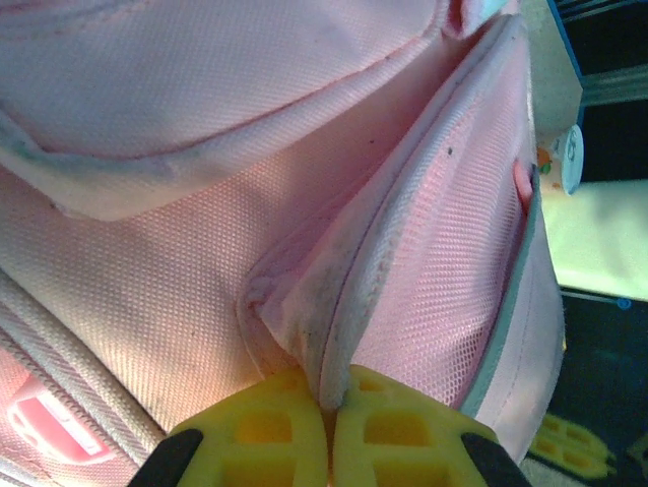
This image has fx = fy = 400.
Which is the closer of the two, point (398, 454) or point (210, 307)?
point (398, 454)
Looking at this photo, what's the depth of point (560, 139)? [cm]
40.7 cm
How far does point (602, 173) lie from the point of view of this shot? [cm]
66.6 cm
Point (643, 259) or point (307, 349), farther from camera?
point (643, 259)
